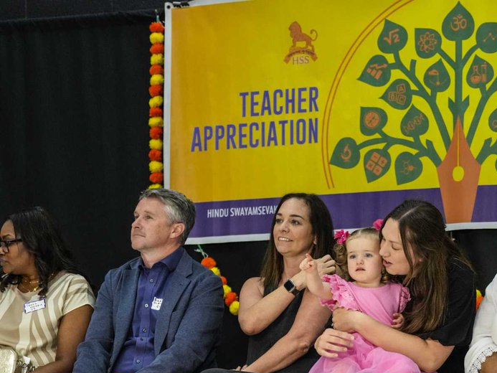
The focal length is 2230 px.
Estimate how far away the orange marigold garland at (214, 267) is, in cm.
918.0
